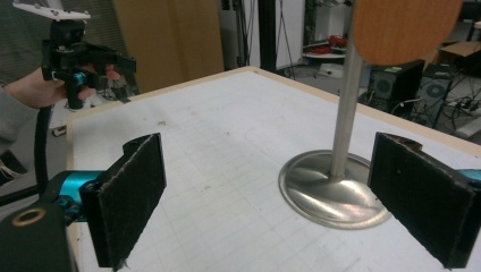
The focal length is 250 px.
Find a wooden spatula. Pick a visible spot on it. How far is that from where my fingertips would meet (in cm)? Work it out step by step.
Where the fingertips would meet: at (259, 150), depth: about 11.2 cm
Wooden spatula: at (402, 28), depth: about 17.9 cm
Forward = object depth - fingertip depth = 17.9 - 11.2 = 6.7 cm
Right of the fingertips: about 11.0 cm
Down from the fingertips: about -8.5 cm
Straight-line distance = sqrt(forward^2 + right^2 + down^2) = sqrt(6.7^2 + 11.0^2 + (-8.5)^2) = 15.4 cm
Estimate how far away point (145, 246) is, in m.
0.272
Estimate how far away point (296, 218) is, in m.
0.288
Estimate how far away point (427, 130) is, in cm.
41.6
